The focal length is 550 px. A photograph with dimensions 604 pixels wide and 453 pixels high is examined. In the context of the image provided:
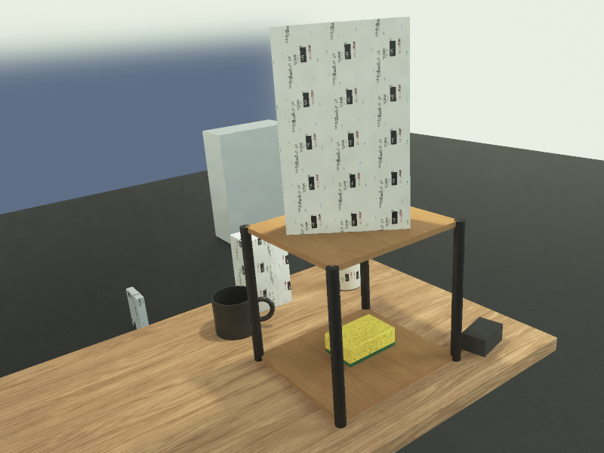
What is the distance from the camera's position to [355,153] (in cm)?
82.8

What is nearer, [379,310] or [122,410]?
[122,410]

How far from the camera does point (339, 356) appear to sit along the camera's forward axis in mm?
787

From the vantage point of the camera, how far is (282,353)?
1.014 meters

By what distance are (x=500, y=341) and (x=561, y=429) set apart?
1.074 m

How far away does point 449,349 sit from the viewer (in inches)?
39.57

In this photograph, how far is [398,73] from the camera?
2.582ft

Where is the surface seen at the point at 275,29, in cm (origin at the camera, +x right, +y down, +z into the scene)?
(-3.7, -27.6, 77.3)

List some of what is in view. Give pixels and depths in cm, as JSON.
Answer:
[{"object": "block", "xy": [482, 337], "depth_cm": 97.6}, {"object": "mug", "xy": [235, 315], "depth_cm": 107.0}, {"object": "sponge", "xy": [364, 339], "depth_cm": 97.2}, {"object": "box", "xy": [343, 124], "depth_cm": 81.4}]

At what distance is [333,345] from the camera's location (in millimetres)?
782

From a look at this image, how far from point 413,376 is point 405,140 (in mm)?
394

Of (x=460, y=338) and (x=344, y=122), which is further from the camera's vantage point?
(x=460, y=338)

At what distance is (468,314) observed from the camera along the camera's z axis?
3.676ft

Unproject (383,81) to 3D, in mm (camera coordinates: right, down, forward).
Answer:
(118, -209, 791)

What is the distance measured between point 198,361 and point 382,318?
1.218 feet

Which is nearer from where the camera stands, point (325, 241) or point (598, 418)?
point (325, 241)

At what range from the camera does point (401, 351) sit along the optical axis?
99.4 cm

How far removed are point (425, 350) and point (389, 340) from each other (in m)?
0.065
